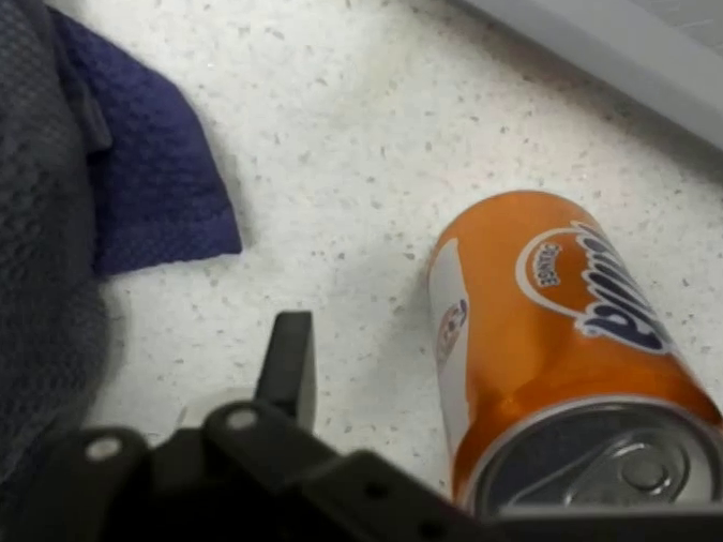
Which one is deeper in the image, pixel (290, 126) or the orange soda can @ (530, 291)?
Pixel (290, 126).
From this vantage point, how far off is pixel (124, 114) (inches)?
~8.3in.
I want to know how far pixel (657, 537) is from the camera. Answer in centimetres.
~8.9cm.
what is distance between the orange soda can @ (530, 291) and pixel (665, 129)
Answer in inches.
~3.2in.
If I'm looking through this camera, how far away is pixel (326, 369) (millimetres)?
~261mm.
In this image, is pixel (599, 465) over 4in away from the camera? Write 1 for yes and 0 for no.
1
